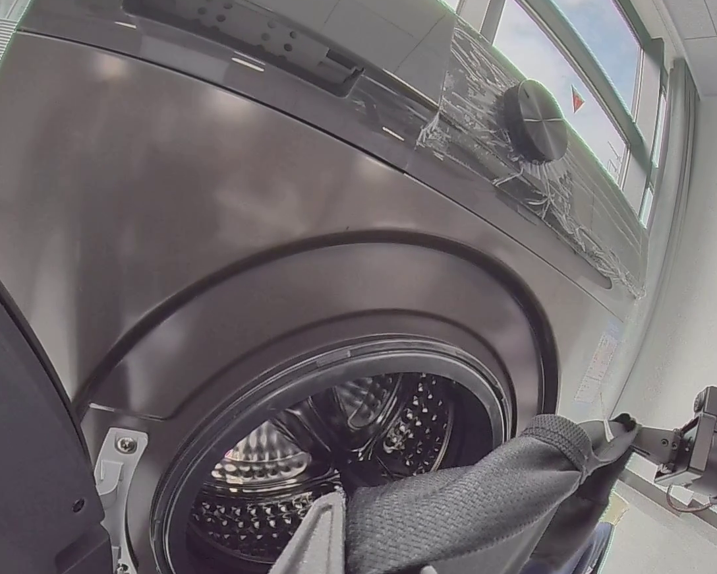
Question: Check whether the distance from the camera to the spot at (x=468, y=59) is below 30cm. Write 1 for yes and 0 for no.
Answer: 1

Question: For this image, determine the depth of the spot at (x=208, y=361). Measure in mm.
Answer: Approx. 178mm.

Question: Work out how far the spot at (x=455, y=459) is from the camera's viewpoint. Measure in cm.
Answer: Approx. 36.5cm.

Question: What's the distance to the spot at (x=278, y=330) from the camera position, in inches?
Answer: Approx. 7.6in.

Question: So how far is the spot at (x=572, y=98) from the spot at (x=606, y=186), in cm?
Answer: Approx. 158.6cm.

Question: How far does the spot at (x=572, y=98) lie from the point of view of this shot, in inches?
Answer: Approx. 55.3in.

